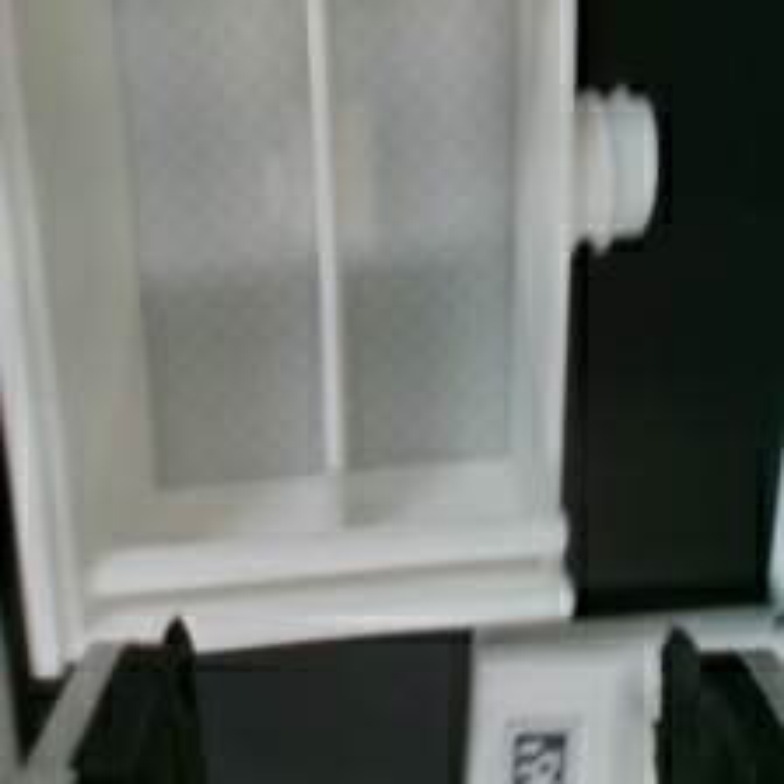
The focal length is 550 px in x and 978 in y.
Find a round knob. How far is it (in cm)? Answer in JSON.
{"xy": [614, 169], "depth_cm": 14.8}
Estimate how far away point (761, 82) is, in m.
0.18
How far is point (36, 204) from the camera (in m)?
0.12
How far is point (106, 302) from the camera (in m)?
0.16
